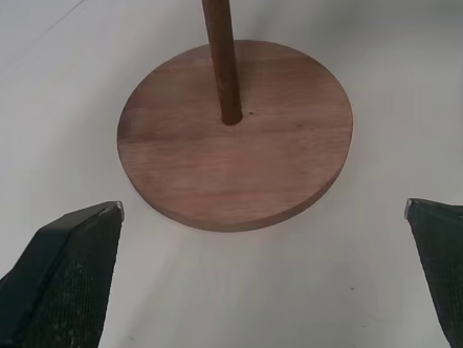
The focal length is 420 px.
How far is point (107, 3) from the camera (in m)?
0.330
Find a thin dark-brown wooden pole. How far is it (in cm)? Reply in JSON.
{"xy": [225, 85], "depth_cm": 20.9}
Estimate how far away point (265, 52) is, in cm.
26.8
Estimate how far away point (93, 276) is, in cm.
8.3
